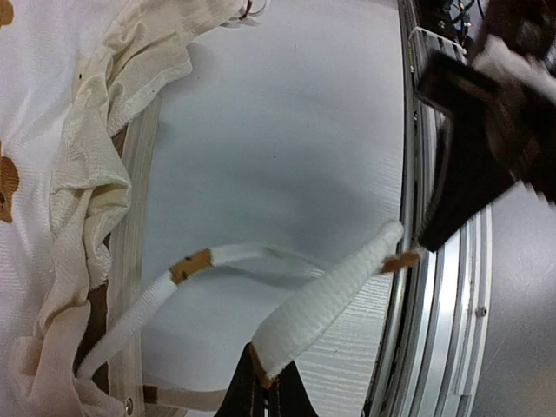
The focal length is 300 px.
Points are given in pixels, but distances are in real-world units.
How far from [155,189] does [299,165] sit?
13.8 cm

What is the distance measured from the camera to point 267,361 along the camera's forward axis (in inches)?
3.06

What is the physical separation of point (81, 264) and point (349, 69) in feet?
1.154

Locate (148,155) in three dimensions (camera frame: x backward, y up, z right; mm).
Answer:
(-183, 32, -80)

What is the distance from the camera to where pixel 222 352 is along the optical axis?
21.9cm

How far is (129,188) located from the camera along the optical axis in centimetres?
12.0

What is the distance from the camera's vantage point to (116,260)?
0.127 metres

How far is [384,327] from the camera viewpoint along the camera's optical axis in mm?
236

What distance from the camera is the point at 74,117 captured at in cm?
11.9

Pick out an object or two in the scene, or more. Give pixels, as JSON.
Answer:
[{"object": "white tie ribbon", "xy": [329, 295]}]

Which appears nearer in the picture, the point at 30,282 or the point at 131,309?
the point at 30,282

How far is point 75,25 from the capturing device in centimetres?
11.2

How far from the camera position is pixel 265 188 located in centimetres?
27.1

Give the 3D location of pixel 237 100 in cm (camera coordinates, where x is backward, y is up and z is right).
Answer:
(-30.3, 11.0, -3.4)

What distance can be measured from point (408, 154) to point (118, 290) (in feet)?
0.991

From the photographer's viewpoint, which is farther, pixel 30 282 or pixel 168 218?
pixel 168 218

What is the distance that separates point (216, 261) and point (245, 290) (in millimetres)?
34

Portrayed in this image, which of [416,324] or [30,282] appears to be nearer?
[30,282]
